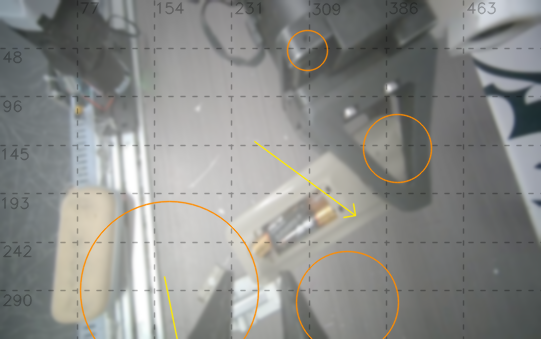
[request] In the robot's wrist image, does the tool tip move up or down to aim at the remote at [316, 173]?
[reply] Should be up.
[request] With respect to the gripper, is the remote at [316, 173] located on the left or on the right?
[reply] I'd say right.
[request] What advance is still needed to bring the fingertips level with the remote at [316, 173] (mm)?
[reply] 45mm in the pointing direction.
